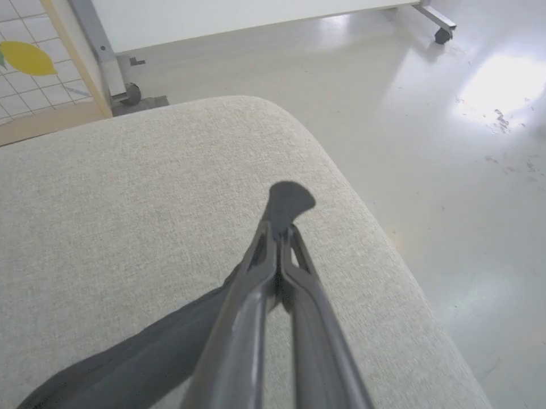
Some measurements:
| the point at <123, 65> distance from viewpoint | 88.8 cm |
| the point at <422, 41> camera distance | 112.3 cm |
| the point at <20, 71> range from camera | 58.5 cm |
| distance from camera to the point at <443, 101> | 94.4 cm |
